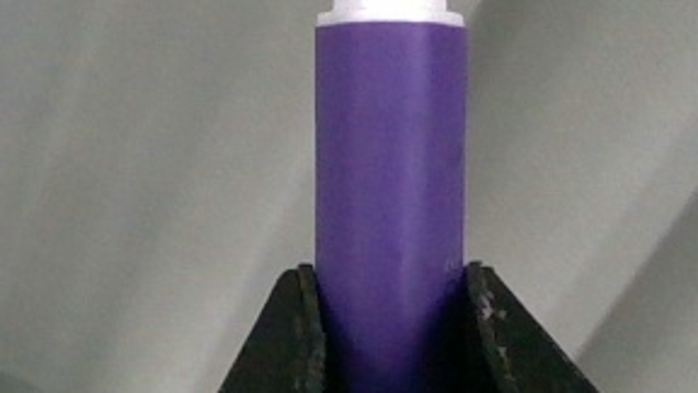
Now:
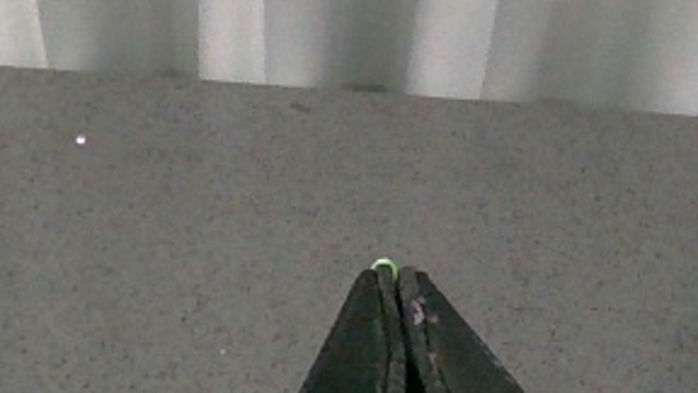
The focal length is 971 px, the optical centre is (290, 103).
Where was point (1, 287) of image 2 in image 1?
out of view
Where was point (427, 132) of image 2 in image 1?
out of view
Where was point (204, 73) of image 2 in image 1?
out of view
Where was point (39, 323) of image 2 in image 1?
out of view
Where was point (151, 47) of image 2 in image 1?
out of view
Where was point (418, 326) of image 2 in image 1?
on the gripper
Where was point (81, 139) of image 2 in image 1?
out of view
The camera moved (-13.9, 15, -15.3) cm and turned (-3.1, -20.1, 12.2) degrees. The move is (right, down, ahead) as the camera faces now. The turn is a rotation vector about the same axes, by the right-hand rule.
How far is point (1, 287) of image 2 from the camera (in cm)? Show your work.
Match in image 1: out of view, so can't triangulate
Depth by eye: about 49.1 cm
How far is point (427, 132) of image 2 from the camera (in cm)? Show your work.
Match in image 1: out of view, so can't triangulate
Depth by eye: about 62.9 cm
